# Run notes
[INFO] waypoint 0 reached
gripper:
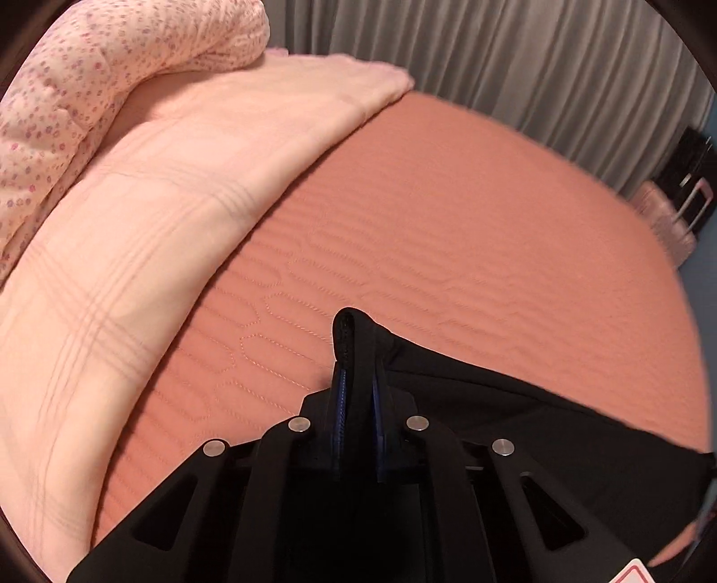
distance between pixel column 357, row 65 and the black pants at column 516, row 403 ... 78cm
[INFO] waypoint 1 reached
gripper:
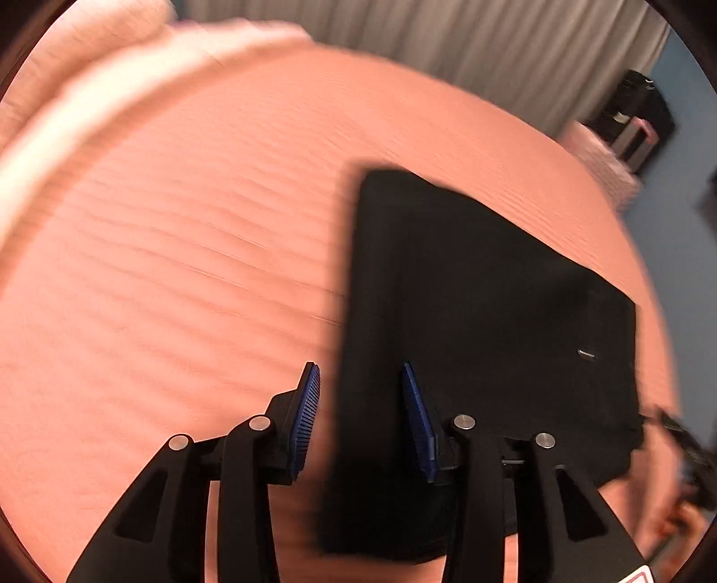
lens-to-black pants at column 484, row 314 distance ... 19cm
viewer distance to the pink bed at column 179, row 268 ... 16cm
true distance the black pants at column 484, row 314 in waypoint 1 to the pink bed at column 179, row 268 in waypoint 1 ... 22cm
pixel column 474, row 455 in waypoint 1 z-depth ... 6cm
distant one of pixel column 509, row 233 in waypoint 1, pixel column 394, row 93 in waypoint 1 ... Pixel column 394, row 93 in waypoint 1
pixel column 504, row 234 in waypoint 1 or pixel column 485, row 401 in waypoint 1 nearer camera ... Pixel column 485, row 401 in waypoint 1
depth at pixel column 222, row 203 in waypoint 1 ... 20cm
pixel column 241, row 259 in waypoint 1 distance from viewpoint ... 18cm
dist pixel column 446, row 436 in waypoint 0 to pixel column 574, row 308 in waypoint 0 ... 28cm
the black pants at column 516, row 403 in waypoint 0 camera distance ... 18cm
